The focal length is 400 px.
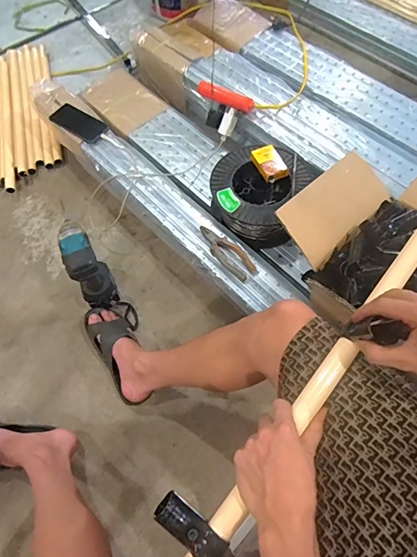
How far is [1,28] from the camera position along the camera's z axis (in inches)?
60.91

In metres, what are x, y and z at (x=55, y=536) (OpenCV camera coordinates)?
(-0.228, 0.383, 0.593)

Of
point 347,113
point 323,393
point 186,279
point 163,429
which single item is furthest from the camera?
point 347,113

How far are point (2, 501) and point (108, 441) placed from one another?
23.8cm

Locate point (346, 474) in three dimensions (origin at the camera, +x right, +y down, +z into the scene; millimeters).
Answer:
(148, 210, 427)

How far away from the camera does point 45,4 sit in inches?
62.24

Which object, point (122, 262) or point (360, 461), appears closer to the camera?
point (360, 461)

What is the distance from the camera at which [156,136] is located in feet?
3.805

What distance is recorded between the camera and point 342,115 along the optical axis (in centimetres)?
117.7

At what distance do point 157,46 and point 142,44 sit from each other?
0.175ft

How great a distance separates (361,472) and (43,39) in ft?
5.791

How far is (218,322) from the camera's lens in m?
0.979

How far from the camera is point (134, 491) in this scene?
2.708 feet

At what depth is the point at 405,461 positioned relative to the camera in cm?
40.8

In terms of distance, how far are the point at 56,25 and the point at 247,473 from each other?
69.19 inches

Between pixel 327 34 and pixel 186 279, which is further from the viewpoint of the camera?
pixel 327 34

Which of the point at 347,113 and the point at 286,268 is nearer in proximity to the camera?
the point at 286,268

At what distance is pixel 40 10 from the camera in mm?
1568

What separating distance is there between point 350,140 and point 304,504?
3.285 ft

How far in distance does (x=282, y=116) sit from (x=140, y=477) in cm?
95.5

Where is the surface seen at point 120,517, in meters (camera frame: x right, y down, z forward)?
(-0.176, 0.480, 0.800)

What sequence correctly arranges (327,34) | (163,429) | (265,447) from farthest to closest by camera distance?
(327,34), (163,429), (265,447)

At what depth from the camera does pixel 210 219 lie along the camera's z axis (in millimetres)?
960
